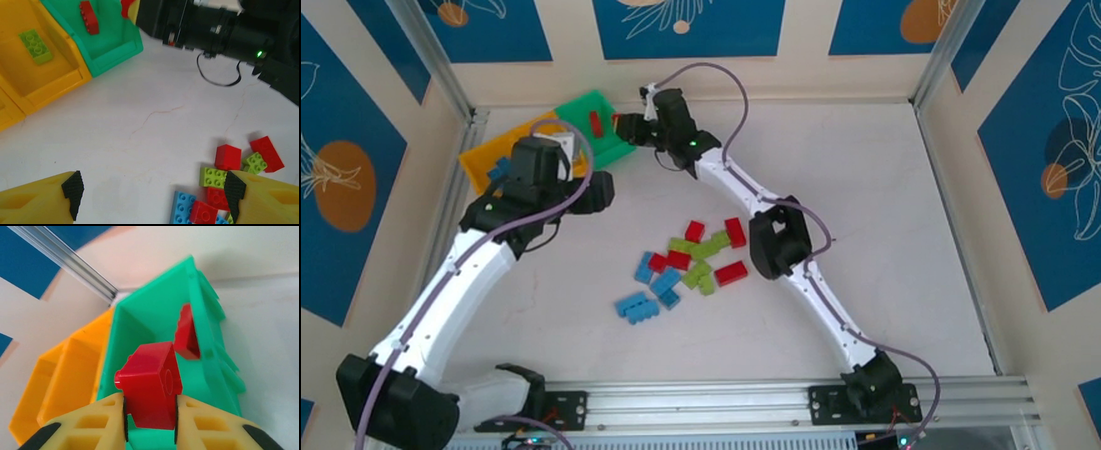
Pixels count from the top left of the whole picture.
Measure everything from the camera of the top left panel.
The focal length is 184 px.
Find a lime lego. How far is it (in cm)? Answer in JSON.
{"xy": [36, 45], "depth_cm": 33.6}
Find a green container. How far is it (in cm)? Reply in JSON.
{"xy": [117, 49], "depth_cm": 33.8}
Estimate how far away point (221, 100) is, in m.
0.400
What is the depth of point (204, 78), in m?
0.411
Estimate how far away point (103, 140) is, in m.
0.320
